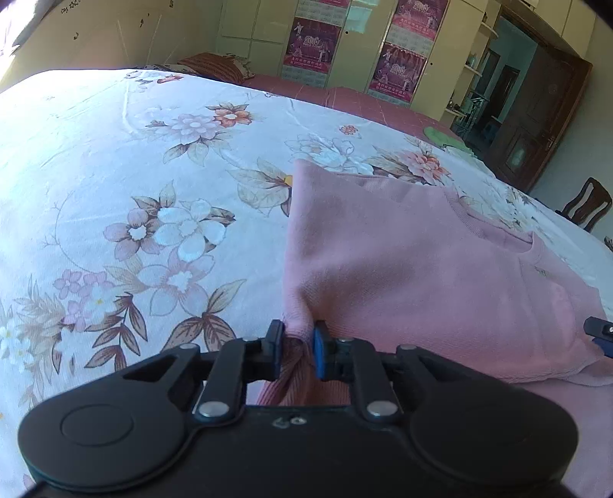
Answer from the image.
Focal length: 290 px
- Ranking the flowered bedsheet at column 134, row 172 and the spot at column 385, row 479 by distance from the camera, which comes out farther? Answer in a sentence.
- The flowered bedsheet at column 134, row 172 sits farther back.
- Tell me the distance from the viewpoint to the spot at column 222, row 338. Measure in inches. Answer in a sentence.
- The camera is 6.1 inches from the spot at column 222, row 338.
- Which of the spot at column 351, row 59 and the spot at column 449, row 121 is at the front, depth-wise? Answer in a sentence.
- The spot at column 351, row 59 is in front.
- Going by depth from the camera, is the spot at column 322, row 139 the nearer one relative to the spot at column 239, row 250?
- No.
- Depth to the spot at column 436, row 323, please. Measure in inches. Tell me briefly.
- 7.0 inches.
